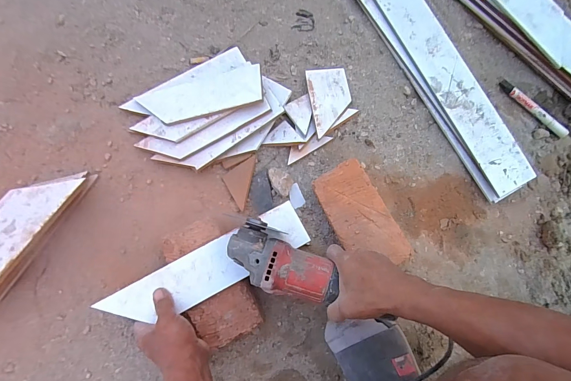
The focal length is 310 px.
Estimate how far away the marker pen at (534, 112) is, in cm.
54.6
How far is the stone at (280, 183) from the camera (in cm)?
52.2
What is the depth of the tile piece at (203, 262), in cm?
46.1
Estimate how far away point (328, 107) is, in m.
0.537
